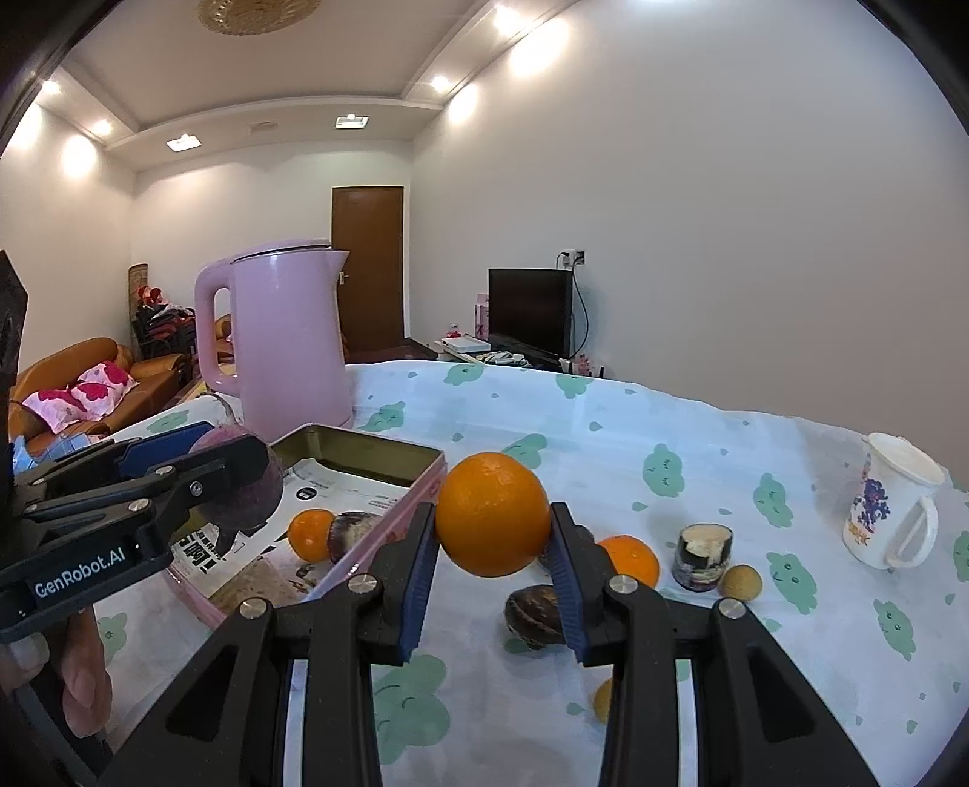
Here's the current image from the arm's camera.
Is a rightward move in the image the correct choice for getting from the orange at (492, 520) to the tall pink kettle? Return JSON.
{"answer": "no"}

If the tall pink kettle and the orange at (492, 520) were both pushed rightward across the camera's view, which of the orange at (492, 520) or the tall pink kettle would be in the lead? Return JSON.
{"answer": "the orange"}

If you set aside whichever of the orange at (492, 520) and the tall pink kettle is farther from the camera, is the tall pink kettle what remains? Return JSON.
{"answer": "no"}

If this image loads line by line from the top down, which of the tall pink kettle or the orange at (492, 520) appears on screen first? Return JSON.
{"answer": "the tall pink kettle"}

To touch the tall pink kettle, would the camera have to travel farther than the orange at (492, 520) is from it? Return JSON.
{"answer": "yes"}

